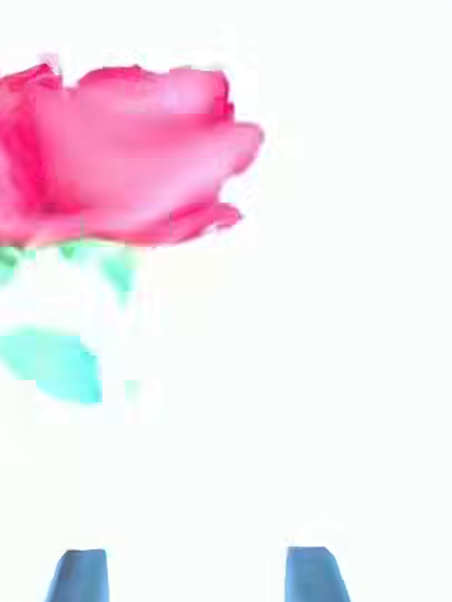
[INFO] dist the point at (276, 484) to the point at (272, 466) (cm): 1
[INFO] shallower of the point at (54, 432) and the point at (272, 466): point at (54, 432)
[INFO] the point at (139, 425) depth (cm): 26
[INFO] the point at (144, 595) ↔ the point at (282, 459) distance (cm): 10
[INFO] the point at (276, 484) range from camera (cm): 29
